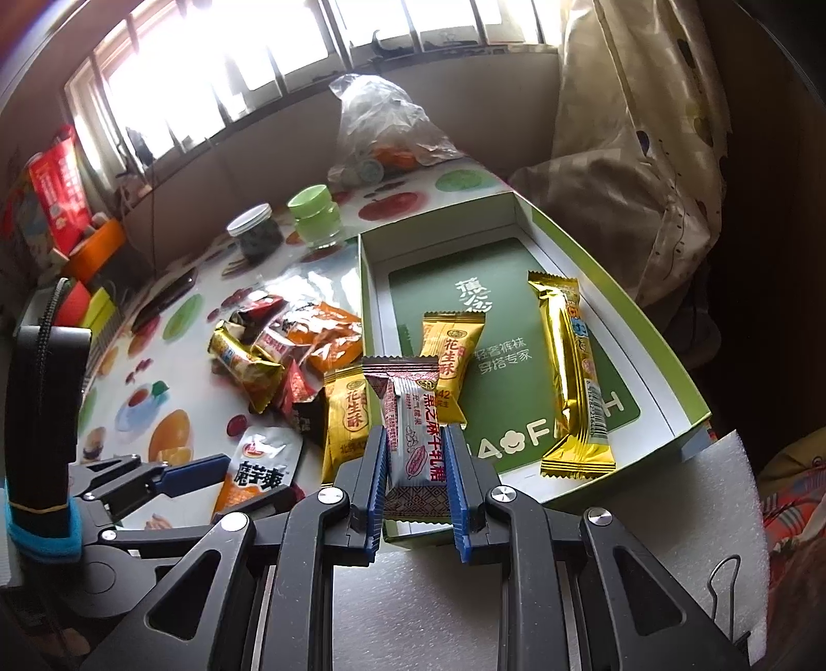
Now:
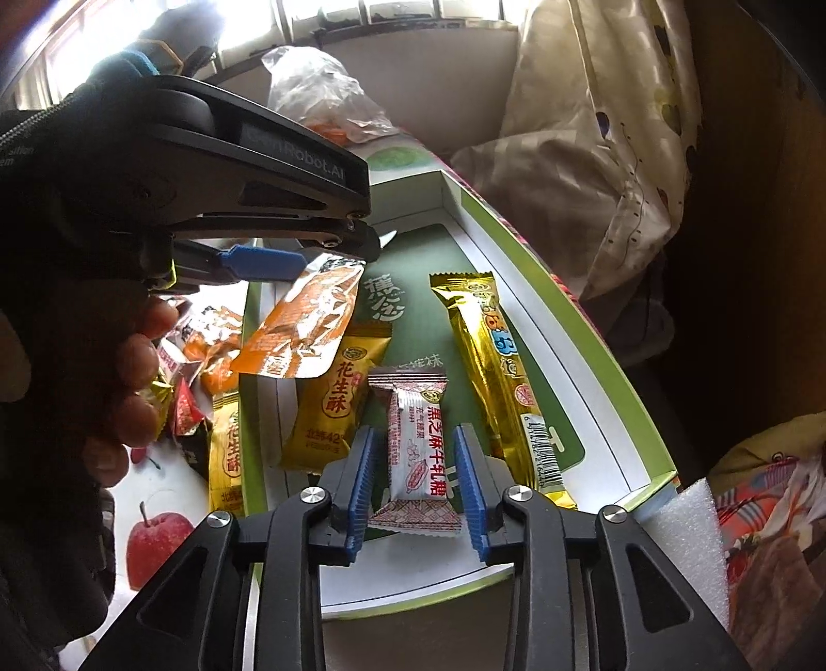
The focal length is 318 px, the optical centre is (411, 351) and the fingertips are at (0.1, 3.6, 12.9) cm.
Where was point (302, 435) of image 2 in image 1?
[420, 393]
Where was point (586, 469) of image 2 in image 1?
[640, 425]
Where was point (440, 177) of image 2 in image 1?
[512, 197]
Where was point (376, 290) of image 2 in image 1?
[467, 290]
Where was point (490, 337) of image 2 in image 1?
[570, 322]
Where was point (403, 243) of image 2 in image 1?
[483, 254]
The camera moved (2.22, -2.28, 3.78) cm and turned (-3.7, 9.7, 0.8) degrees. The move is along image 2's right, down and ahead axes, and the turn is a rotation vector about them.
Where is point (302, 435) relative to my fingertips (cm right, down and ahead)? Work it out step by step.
Match in image 1: (420, 393)
Lens distortion: too large to triangulate
Depth by eye ≈ 12.2 cm
Right of the camera ≈ -4.5 cm
Down from the camera ≈ 3.4 cm
Offset = (right, down, depth) - fingertips = (-4.5, 3.4, 12.2) - (0.1, 3.6, 12.9) = (-4.6, -0.2, -0.7) cm
Between the fingers? maybe
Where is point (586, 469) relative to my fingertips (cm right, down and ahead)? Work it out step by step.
Match in image 1: (640, 425)
Lens distortion: large, but it has little effect on this depth
With the camera's turn undone = (640, 425) rotated by (3.7, -9.7, -0.8) degrees = (565, 395)
Parallax in y = 395 - 469 = -74 px
Pixels from centre = 395 - 351 = 44 px
Depth = (focal length · move down - pixels from centre · move ahead) / parallax = (318 · (-2.28) - 44 · 3.78) / (-74) = (-725.04 - 166.32) / (-74) = -891.36 / (-74) = 12.0 cm
Right of the camera ≈ 7.8 cm
Down from the camera ≈ 5.3 cm
Offset = (right, down, depth) - fingertips = (7.8, 5.3, 12.0) - (0.1, 3.6, 12.9) = (7.7, 1.7, -0.9) cm
Between the fingers? no
